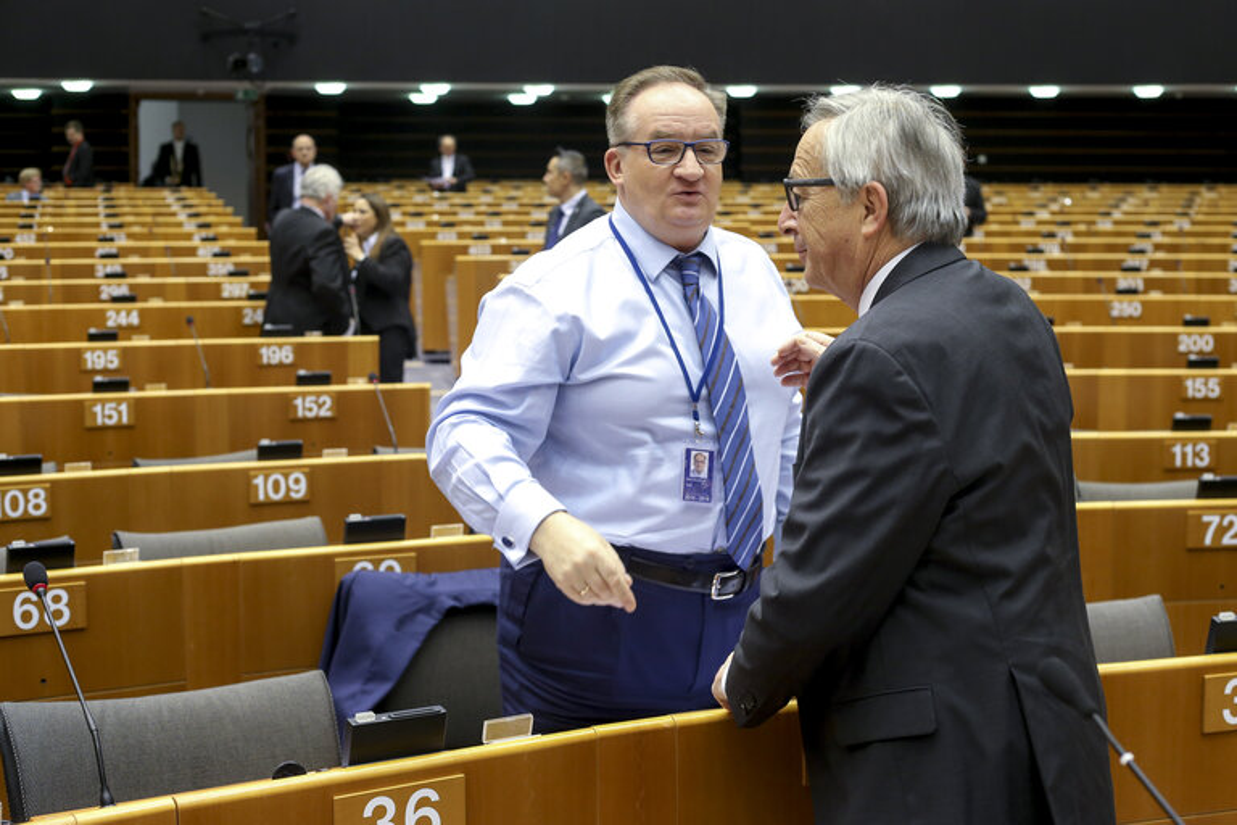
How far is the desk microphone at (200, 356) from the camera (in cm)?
581.6
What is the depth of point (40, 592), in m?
1.938
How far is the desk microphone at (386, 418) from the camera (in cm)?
491.8
